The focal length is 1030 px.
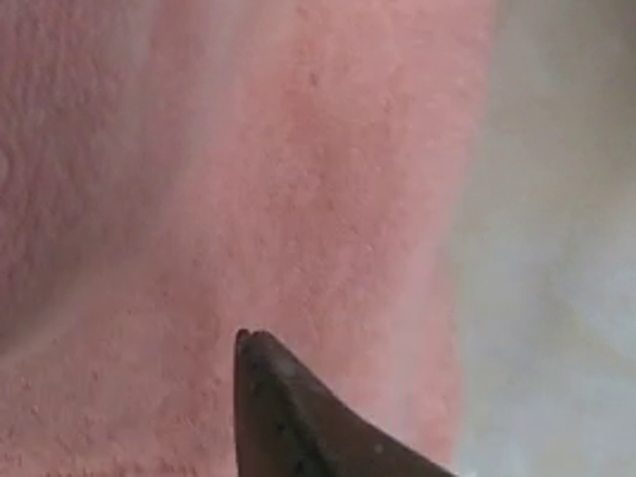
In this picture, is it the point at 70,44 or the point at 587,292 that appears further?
the point at 587,292

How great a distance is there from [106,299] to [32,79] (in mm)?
37

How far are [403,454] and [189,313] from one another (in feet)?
0.220

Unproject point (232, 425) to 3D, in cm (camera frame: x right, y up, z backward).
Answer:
(-1.4, -3.0, -16.9)

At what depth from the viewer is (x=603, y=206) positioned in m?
0.214

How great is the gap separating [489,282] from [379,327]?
46 mm

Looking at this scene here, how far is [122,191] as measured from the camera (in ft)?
0.494

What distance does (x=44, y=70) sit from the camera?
0.141m

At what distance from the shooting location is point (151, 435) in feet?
0.544

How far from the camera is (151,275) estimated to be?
15.9cm

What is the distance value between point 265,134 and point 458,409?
0.250 ft

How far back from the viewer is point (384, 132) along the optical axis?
0.163 metres

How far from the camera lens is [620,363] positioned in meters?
0.217

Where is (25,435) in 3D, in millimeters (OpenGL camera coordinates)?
(-47, -32, -160)

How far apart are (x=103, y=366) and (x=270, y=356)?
3.8cm

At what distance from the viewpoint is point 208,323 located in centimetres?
16.4

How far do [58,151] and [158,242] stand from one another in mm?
22

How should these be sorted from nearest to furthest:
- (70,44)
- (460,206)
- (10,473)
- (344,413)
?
(344,413) → (70,44) → (10,473) → (460,206)

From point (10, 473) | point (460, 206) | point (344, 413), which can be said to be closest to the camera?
point (344, 413)

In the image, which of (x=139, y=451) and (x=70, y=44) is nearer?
(x=70, y=44)

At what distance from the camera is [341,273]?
16.6 cm

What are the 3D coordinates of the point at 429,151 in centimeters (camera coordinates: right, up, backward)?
(1.6, 1.3, -16.6)

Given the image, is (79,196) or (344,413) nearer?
(344,413)
